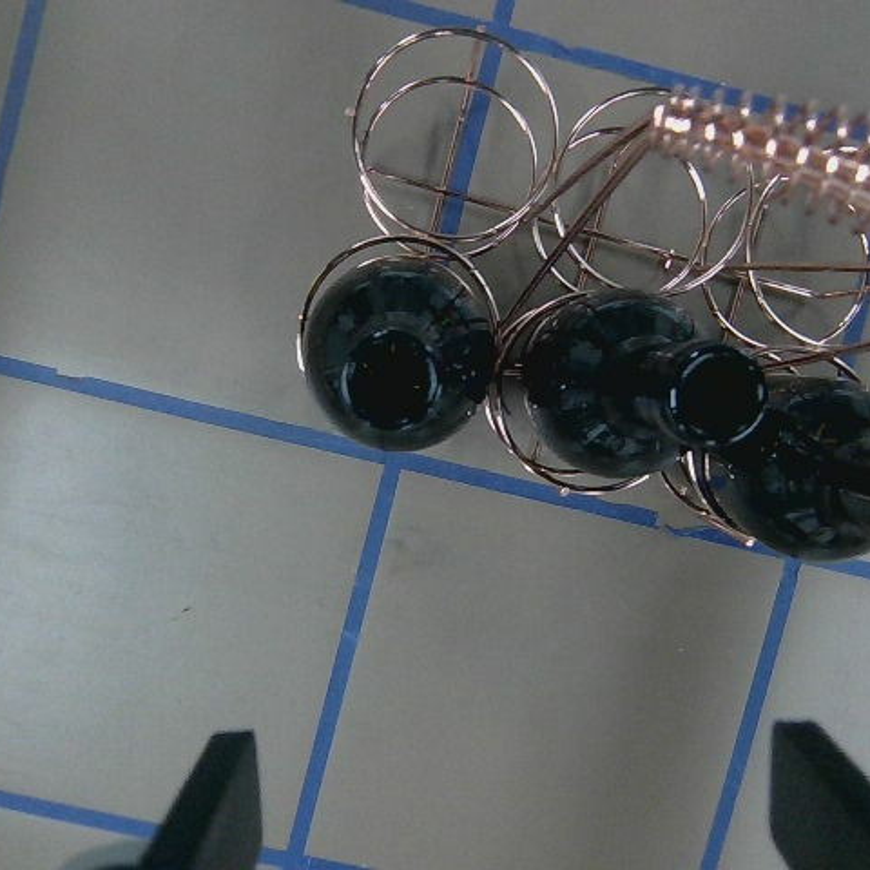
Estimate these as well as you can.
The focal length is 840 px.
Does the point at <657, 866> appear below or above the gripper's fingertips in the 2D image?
Below.

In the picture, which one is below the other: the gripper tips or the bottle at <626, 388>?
The gripper tips.

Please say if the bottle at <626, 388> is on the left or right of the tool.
Right.

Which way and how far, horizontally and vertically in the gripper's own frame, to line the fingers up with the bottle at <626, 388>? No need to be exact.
5 centimeters right, then 6 centimeters up.

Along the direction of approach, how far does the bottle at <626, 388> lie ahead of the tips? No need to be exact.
About 12 centimeters.

